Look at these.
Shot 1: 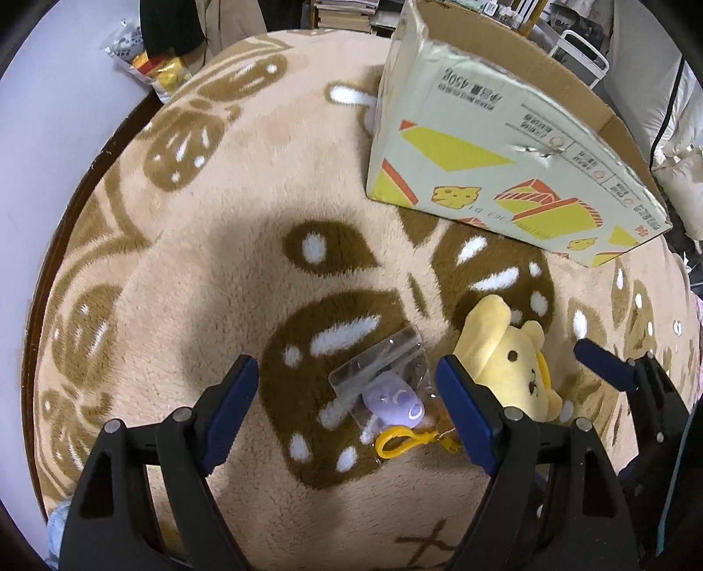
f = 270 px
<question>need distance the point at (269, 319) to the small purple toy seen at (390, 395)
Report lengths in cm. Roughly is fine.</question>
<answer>8</answer>
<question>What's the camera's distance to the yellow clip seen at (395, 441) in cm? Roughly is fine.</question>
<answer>14</answer>
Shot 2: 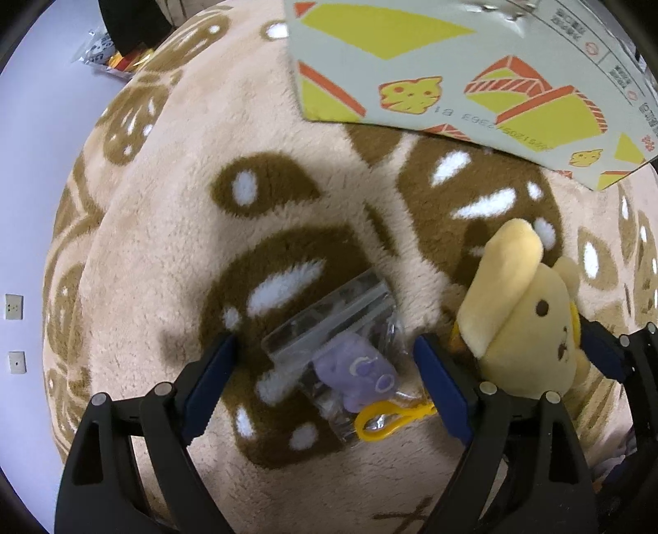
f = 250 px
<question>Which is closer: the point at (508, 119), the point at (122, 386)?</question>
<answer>point at (508, 119)</answer>
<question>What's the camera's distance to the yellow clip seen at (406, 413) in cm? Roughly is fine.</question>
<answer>10</answer>
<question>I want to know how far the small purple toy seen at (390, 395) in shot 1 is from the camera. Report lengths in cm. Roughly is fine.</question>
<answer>14</answer>
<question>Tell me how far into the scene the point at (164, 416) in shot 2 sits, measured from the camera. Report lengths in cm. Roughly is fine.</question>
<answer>5</answer>
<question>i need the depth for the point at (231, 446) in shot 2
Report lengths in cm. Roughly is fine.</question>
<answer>10</answer>
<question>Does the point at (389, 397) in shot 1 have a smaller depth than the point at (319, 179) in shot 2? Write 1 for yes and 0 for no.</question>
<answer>0</answer>
